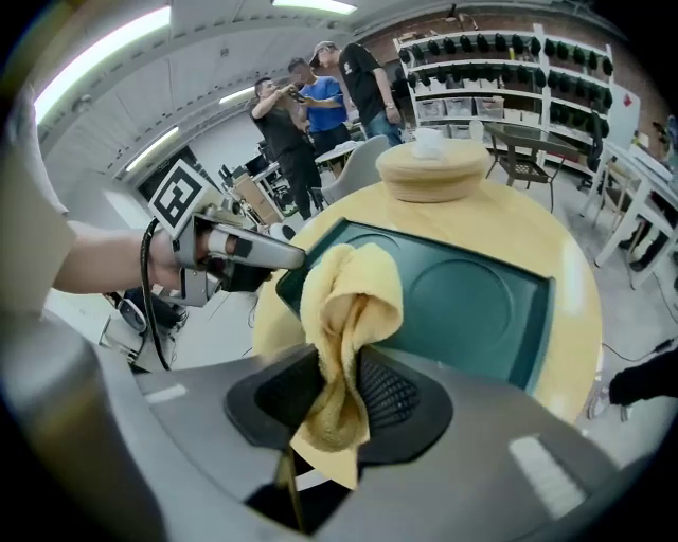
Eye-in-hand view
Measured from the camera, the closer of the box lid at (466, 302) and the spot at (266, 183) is the box lid at (466, 302).
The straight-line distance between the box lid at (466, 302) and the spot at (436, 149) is 0.27m.
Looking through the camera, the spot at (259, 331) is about 0.27m away.
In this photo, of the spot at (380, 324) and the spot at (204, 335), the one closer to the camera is the spot at (380, 324).
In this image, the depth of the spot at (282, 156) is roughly 1.40m.
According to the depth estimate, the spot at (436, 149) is 0.22m from the camera.
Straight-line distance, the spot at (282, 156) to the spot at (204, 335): 2.20m.
